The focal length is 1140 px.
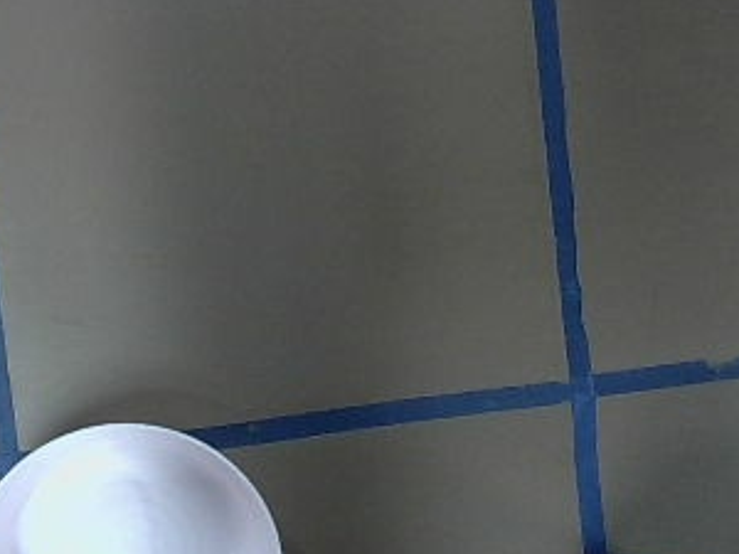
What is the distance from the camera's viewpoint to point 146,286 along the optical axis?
1.508ft

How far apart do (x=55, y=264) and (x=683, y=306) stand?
0.859 ft

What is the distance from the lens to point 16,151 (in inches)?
17.74

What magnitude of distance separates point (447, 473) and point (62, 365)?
0.165 m

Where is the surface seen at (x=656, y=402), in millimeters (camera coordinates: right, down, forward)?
(120, 53, 494)

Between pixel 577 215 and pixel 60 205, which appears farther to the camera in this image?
pixel 577 215

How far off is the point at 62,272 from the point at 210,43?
111mm

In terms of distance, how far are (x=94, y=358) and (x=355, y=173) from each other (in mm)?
131

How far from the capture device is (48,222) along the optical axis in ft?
1.487

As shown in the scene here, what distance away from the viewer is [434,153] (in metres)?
0.477

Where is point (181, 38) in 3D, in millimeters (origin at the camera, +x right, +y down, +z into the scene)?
(-76, -97, 460)

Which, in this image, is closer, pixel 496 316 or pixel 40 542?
pixel 40 542

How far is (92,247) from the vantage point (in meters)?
0.456

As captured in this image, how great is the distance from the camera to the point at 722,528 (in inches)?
19.66

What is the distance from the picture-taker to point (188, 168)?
1.514 feet

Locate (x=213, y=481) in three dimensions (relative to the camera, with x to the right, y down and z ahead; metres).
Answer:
(-0.061, 0.080, 0.440)

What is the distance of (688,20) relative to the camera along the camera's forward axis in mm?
492

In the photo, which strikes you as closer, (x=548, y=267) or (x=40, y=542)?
(x=40, y=542)

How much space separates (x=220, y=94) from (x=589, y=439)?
21.0 cm

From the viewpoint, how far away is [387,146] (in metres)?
0.474

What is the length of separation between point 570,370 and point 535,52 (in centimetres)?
13.3
